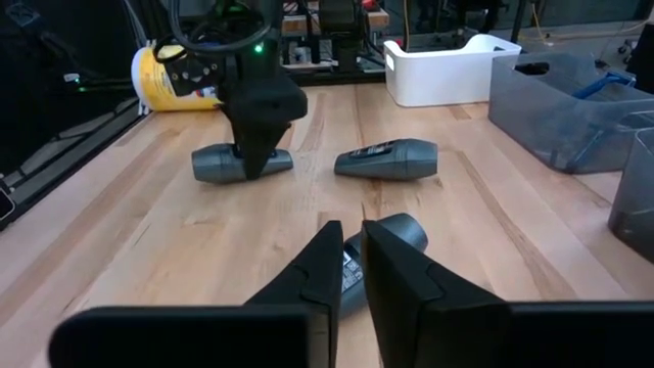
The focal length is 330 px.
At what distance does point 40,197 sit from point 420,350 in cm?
46.8

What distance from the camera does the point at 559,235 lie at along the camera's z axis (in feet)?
0.910

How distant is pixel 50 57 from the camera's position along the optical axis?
0.662 meters

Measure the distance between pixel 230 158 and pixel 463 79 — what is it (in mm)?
375

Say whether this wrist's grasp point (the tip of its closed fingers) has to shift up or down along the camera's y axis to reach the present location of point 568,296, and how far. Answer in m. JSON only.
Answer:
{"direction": "down", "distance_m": 0.062}

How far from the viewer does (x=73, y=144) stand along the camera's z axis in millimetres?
2529

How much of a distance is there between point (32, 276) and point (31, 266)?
1.6 centimetres

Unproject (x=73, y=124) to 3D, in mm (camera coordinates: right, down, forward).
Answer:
(-2163, -491, 2821)

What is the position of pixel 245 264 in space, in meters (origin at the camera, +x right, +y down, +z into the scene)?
(-0.066, 0.068, 0.274)

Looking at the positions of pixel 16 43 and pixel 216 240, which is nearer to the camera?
pixel 216 240

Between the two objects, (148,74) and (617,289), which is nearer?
(617,289)

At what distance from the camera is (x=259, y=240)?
297 millimetres

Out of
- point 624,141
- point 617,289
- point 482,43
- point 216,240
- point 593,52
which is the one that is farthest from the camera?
point 593,52

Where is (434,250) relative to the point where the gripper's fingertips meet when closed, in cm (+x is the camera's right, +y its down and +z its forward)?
(8.0, 3.9, 16.4)

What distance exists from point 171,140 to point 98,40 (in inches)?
16.48

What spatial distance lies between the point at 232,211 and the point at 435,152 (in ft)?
0.703

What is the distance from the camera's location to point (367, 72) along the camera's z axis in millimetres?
655

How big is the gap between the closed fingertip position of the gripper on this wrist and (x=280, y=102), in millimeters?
198

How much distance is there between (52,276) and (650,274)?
1.520ft

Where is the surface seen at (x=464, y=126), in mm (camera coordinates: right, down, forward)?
(197, -78, 469)

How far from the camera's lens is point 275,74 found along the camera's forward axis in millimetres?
303

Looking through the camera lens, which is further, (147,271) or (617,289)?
(147,271)

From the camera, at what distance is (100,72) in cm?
72.8

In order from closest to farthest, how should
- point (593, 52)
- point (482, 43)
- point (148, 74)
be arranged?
point (148, 74) → point (482, 43) → point (593, 52)

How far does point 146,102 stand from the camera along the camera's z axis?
564mm

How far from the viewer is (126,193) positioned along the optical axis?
1.226ft

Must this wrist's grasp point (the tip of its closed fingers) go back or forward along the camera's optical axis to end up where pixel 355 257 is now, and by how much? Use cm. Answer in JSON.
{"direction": "forward", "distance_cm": 11.4}
